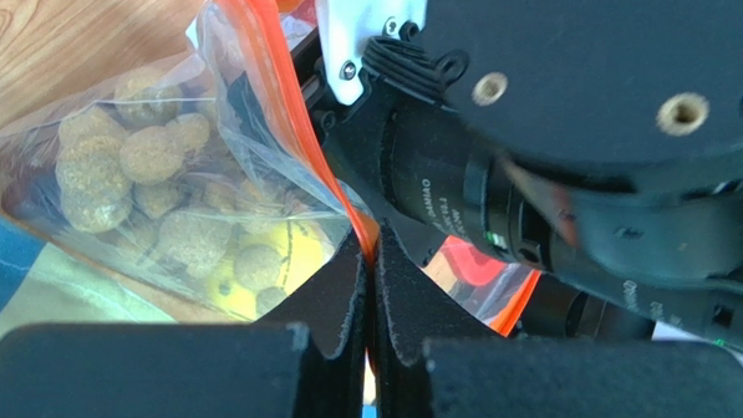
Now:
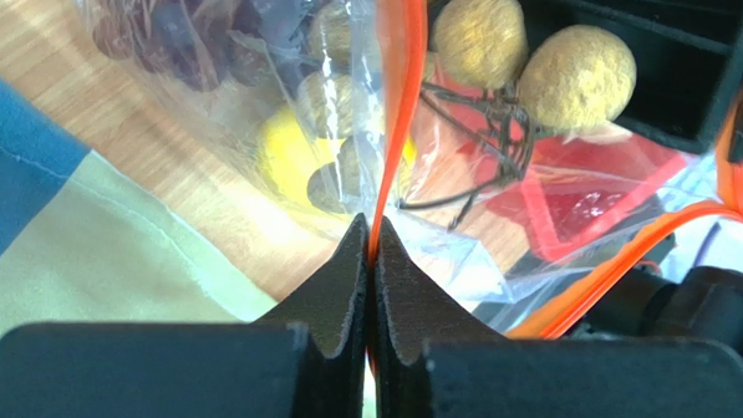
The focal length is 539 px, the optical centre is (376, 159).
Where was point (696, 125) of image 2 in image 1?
moved
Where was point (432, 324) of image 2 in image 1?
on the gripper
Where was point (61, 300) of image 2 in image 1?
hidden
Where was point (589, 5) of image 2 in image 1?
moved
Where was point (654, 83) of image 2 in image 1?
moved
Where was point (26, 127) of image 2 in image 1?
out of view
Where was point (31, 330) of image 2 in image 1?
on the gripper
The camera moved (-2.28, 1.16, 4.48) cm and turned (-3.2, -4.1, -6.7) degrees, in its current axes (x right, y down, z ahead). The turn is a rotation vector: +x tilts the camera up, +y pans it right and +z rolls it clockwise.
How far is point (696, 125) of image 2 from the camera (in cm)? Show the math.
Same point in image 1: it moved, so can't triangulate
Depth by eye ≈ 11.7 cm
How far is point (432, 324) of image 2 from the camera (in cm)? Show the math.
Same point in image 1: it moves with the camera, so can't triangulate
Depth by eye ≈ 7.9 cm
